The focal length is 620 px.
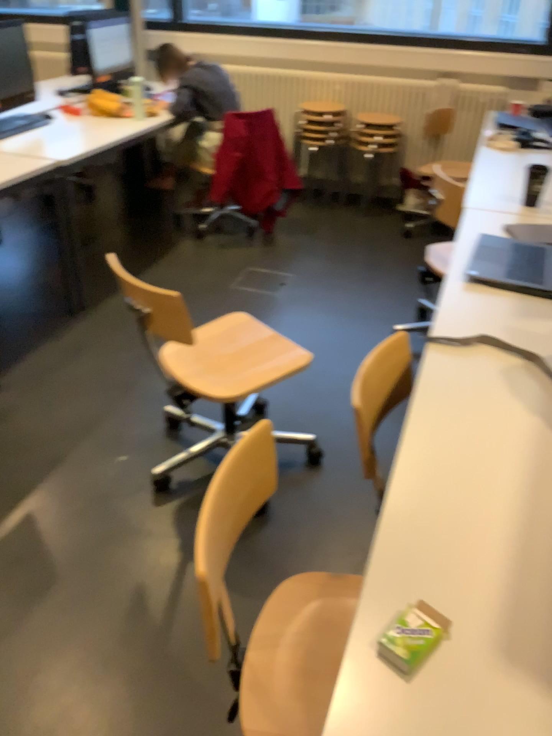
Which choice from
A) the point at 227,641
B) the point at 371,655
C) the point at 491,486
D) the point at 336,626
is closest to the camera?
the point at 371,655

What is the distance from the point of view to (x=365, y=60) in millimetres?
4375

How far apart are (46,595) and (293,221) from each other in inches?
126

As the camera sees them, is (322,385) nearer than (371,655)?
No

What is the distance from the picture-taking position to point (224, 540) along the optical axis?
94 cm

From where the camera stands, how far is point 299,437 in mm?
1794

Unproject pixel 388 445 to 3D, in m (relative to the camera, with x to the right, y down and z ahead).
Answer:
(0.42, 0.32, 2.29)

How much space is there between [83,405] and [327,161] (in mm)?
3104

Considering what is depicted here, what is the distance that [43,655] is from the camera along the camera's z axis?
1523 millimetres

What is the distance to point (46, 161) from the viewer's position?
8.95ft

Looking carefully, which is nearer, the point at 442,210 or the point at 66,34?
the point at 442,210

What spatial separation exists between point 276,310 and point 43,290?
1.25m

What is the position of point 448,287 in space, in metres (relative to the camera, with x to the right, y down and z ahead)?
(0.48, -0.20, 1.73)

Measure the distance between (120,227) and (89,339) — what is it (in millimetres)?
1420

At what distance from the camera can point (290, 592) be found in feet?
4.05

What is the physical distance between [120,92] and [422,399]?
311 centimetres

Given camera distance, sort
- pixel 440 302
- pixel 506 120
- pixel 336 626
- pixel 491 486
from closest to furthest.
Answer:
pixel 491 486, pixel 336 626, pixel 440 302, pixel 506 120

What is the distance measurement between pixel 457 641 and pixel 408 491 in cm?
27

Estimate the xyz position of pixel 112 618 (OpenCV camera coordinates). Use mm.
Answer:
(-425, 674, 1616)

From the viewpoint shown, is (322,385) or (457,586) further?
(322,385)

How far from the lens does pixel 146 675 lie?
149 cm

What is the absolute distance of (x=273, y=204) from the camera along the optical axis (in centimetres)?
396

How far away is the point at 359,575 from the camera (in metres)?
1.45
